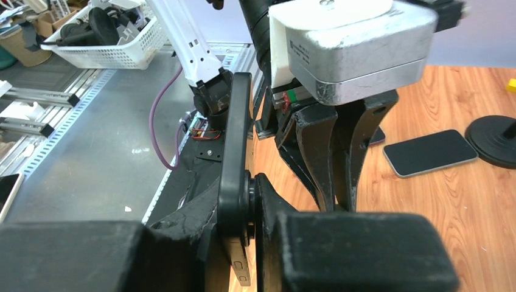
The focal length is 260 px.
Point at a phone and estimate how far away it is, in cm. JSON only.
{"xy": [435, 151], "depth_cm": 47.8}
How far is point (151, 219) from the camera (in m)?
0.490
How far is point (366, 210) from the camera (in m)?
0.461
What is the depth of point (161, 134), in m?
0.620
